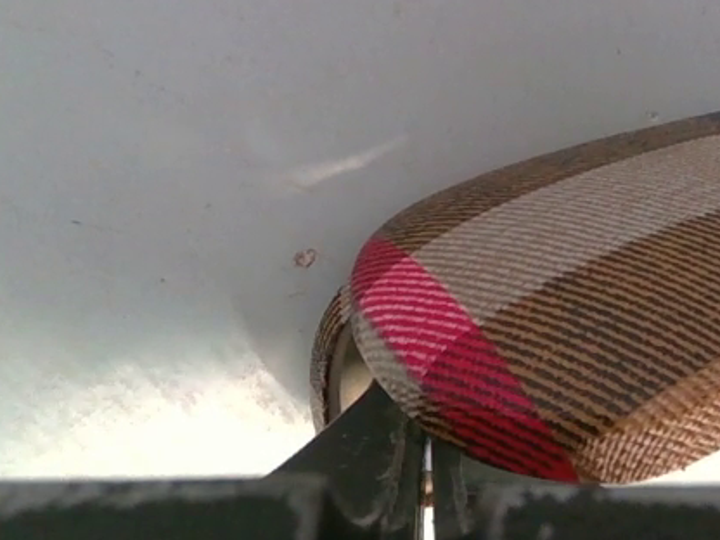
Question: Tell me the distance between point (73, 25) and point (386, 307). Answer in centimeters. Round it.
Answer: ~6 cm

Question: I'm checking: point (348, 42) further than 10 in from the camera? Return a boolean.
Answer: False

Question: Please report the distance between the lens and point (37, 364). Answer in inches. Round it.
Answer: ~5 in

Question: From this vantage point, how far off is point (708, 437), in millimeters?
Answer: ~87 mm

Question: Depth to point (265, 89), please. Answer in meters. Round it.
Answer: ~0.12 m

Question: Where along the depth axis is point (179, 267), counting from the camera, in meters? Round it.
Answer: ~0.13 m

